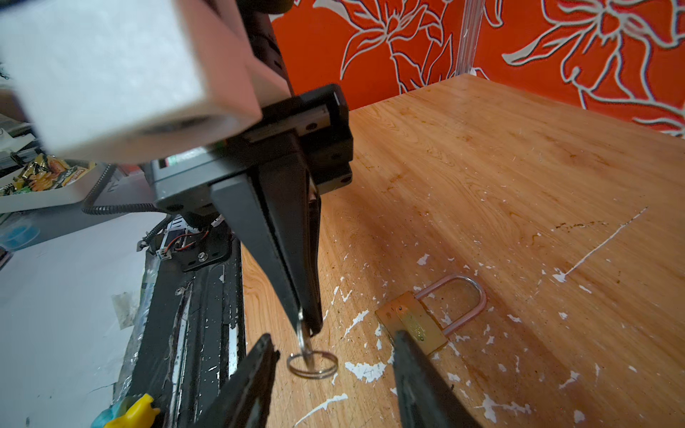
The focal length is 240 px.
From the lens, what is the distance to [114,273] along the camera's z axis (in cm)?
37.0

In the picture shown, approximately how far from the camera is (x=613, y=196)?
1.067ft

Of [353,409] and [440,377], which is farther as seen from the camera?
[353,409]

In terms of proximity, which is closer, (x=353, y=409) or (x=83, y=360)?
(x=353, y=409)

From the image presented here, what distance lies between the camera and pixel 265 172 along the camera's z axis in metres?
0.108

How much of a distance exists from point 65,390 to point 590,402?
1.646 ft

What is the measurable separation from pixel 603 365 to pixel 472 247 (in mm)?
138

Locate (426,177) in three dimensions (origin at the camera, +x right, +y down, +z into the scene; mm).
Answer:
(162, -46, 418)

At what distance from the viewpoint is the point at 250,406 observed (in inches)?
2.74

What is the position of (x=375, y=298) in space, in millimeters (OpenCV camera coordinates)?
(48, 100, 279)

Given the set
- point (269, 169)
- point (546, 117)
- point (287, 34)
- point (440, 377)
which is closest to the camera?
point (440, 377)

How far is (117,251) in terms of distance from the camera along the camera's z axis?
403 millimetres

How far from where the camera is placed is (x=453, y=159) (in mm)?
441

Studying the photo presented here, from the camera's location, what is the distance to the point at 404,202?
0.383 metres

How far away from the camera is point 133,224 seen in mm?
452

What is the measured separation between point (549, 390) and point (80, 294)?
0.572m

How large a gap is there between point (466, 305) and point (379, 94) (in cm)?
63.3
